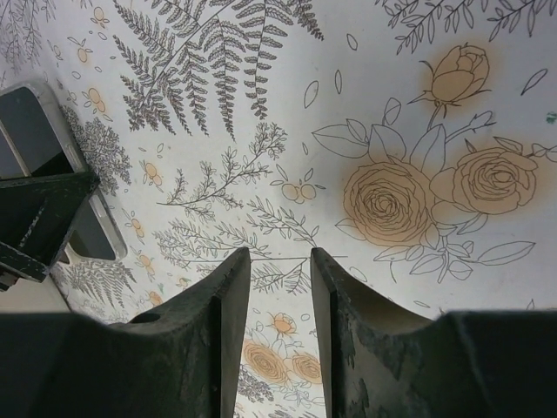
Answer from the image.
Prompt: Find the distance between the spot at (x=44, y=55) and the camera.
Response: About 0.228 metres

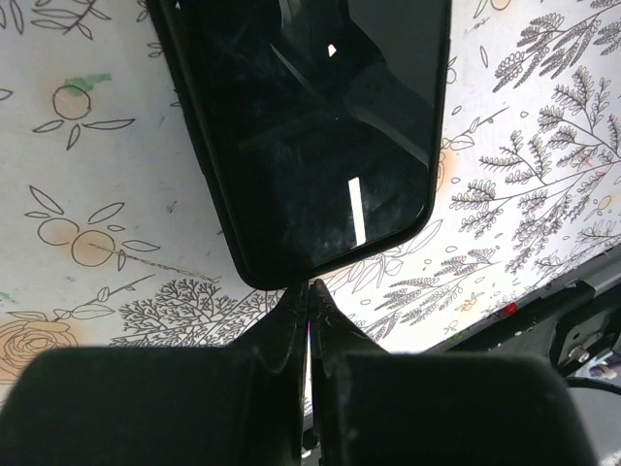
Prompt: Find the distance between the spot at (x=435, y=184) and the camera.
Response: About 0.147 metres

